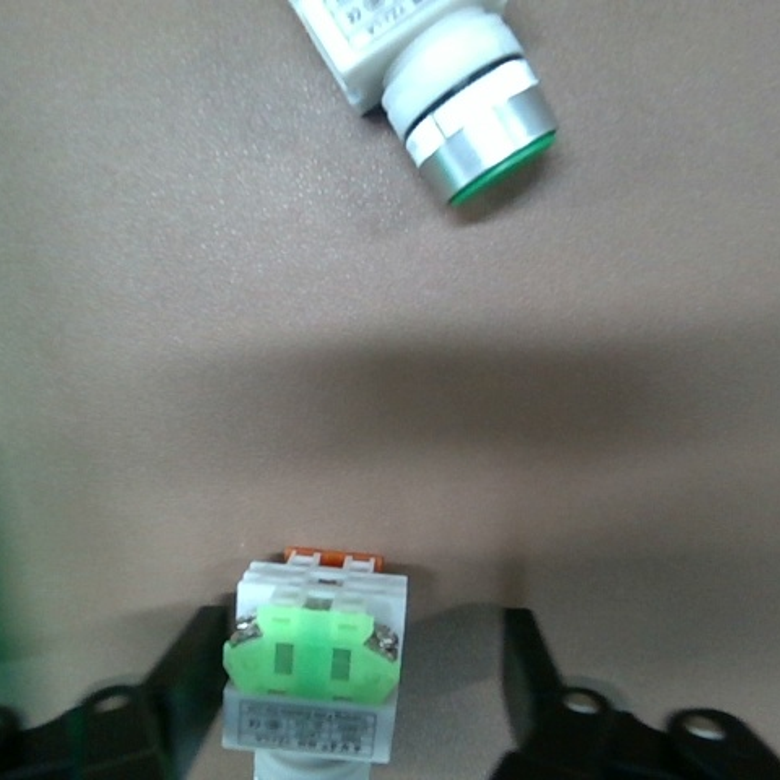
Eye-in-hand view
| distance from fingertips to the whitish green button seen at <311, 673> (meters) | 0.035 |
